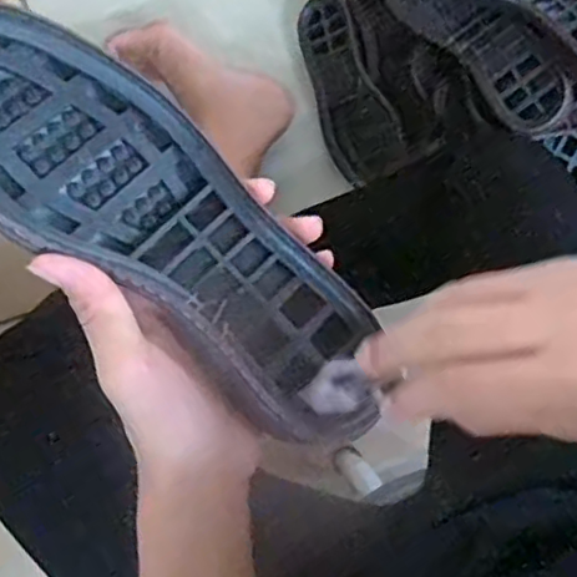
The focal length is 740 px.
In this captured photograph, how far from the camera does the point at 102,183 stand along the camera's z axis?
0.330 metres

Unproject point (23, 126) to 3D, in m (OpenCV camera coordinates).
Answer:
(-0.114, -0.070, 0.314)

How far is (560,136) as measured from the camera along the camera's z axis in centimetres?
80.5

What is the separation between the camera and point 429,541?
43.3 cm

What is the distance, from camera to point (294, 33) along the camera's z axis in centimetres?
92.2

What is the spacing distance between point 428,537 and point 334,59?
0.607m

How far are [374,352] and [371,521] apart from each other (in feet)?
0.583

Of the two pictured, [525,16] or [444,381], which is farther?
[525,16]

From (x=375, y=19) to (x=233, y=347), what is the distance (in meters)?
0.629

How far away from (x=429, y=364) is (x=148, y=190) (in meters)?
0.152

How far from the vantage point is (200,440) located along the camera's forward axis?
31.9 cm

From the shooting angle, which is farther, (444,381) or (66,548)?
(66,548)

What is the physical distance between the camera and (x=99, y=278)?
0.303m

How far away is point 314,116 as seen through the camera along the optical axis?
87.9 centimetres

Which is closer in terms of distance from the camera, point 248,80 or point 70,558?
point 70,558

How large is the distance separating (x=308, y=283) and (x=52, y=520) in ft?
1.210

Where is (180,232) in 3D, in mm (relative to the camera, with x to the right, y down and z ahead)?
(-49, -26, 335)

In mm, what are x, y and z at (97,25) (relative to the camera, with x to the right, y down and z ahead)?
(-239, -329, 906)

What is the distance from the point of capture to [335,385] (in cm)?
32.9

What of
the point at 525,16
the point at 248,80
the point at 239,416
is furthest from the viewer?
the point at 248,80

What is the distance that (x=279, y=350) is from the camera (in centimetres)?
33.9

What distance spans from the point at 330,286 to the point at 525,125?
0.446 metres

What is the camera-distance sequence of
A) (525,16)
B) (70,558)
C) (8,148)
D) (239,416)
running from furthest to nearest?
(525,16) > (70,558) > (239,416) > (8,148)
